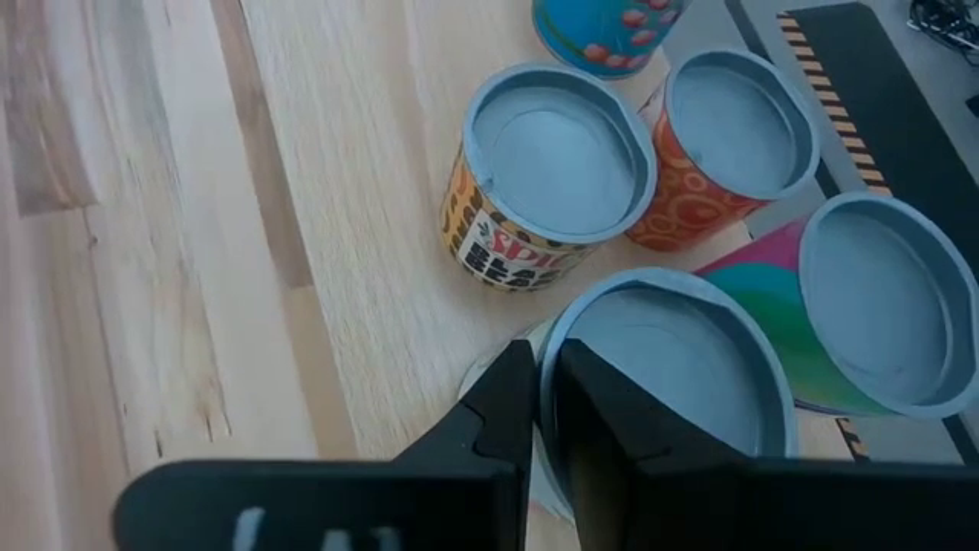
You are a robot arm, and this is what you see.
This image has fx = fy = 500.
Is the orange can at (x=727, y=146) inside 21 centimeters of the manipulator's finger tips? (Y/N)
Y
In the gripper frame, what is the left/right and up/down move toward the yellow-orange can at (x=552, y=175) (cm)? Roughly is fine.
1 centimeter right / 3 centimeters up
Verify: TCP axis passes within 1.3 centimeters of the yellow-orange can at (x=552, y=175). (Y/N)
N
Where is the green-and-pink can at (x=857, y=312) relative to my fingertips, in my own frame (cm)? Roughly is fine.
9 centimeters right / 0 centimeters up / 3 centimeters forward
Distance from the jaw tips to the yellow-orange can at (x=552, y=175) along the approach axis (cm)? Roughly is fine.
6 centimeters
